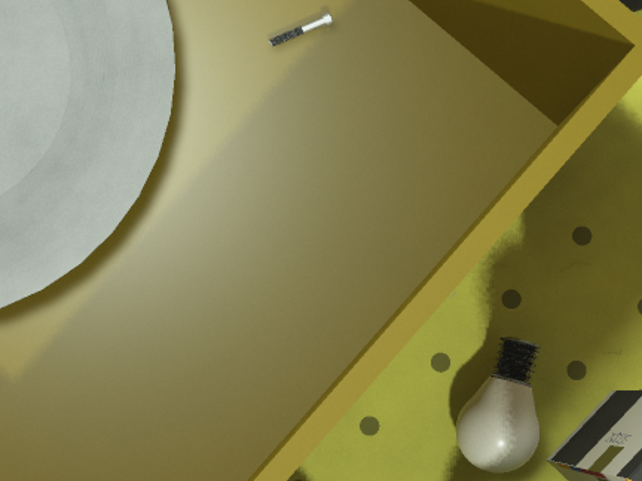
(1) What's the camera depth reading for the spot at pixel (23,428)?
a: 722 mm b: 1502 mm c: 1041 mm d: 2166 mm
Solution: a
(2) Work out how far the bulb near (503,413) is from the bolt near (303,28).
a: 175 mm b: 124 mm
Solution: a
(3) Compute the depth of the bulb near (503,413) in camera coordinates.
a: 697 mm b: 1097 mm c: 1725 mm
Solution: a
